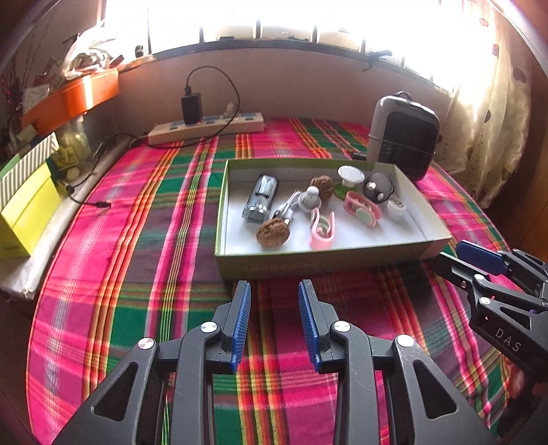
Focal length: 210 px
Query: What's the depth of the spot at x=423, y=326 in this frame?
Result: 14.1cm
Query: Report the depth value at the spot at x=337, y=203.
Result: 24.6cm
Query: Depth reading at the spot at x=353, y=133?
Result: 44.8cm
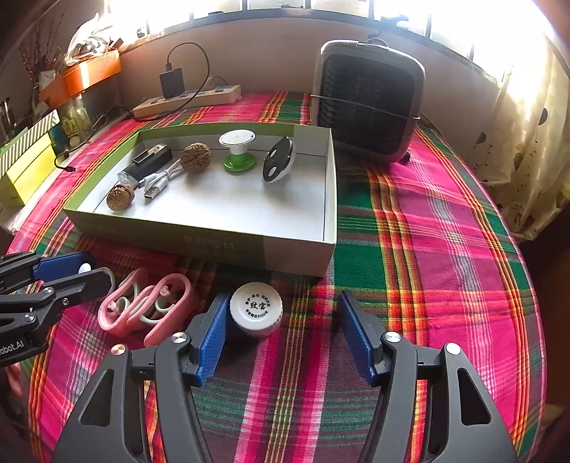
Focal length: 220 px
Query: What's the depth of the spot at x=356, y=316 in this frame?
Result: 9.0cm
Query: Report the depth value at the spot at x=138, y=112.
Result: 35.8cm
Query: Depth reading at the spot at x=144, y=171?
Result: 18.9cm
